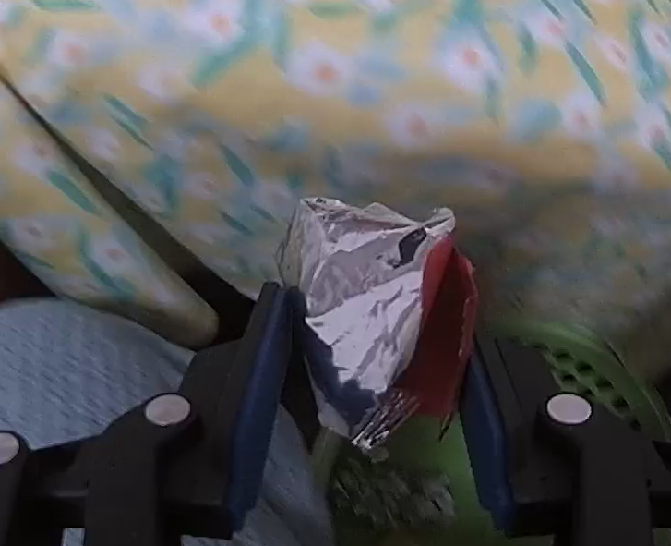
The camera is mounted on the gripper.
Input: Where in the image do you see a crumpled foil wrapper, and how far from the camera (in centimetres)?
Output: (375,308), 10 cm
